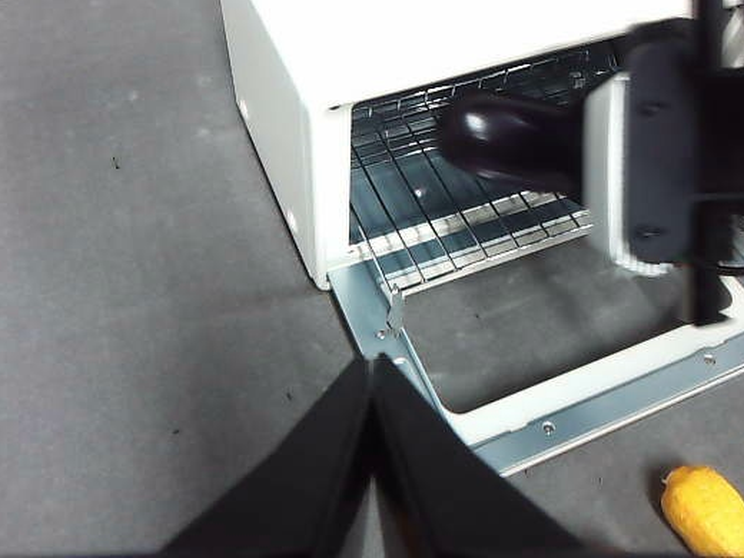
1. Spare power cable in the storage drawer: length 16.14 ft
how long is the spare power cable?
16.14 ft
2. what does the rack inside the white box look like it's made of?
It looks like metal wire.
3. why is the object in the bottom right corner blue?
It isn't blue, the object in that corner is yellow-orange.
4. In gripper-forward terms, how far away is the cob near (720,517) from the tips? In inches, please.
7.0 inches.
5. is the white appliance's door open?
Yes, the door is folded down open.
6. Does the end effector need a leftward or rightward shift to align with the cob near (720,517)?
Right.
